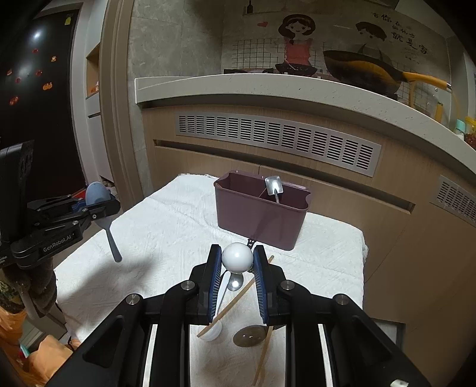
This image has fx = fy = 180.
Should a person facing the camera turn right to look at the grey vent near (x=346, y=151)? -> no
If the two vertical halves of the frame changed places, would the grey vent be found to the left of the centre line? -> yes
